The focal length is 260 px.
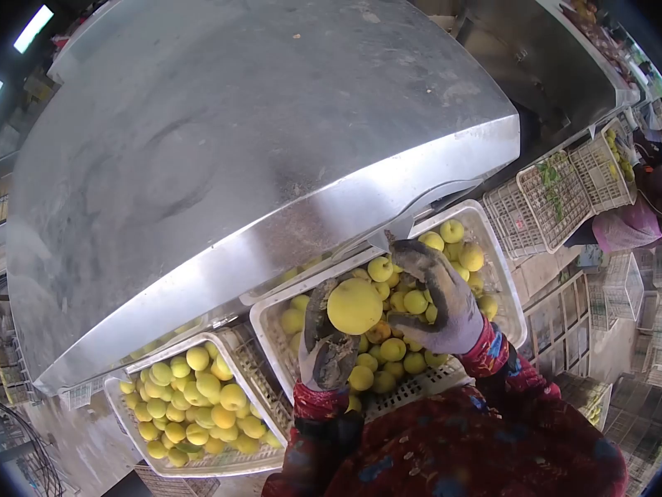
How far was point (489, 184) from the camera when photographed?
113.0cm

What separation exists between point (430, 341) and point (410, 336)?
0.023 meters

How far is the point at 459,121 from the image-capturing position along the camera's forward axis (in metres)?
0.172

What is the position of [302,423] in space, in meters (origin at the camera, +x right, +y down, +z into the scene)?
(-0.040, 0.242, 0.291)

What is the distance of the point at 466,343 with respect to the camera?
0.245 metres

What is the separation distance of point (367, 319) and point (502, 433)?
23.5cm

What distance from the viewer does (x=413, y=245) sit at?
0.269 meters

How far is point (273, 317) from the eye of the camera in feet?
1.818

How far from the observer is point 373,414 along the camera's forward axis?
47.6cm

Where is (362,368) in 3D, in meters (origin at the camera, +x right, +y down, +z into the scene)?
(0.068, 0.261, 0.507)

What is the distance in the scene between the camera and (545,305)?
1.216 meters

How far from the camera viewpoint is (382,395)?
541 millimetres

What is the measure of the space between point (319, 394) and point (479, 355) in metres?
0.207

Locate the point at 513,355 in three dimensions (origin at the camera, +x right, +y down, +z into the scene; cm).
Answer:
(25.1, 14.4, 26.1)

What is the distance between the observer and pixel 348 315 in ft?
0.865

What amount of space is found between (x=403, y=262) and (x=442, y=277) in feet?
0.141
